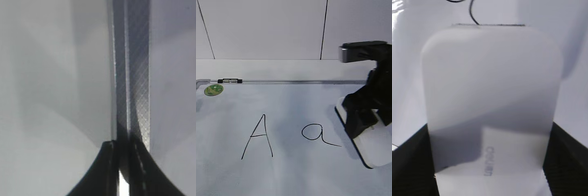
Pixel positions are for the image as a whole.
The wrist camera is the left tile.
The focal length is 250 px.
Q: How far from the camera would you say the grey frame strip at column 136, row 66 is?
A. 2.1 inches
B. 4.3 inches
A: B
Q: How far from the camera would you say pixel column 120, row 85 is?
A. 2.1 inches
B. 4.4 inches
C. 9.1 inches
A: B
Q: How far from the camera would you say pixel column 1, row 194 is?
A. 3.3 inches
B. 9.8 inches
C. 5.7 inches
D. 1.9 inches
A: C
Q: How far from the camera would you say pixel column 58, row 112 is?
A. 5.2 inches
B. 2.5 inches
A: A
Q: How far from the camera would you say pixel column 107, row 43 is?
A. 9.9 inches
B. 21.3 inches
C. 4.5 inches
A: C
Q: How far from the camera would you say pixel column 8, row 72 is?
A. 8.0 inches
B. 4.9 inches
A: B
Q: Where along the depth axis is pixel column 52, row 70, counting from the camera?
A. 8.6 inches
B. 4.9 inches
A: B
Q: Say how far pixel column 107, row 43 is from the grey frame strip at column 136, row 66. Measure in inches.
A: 0.7 inches.
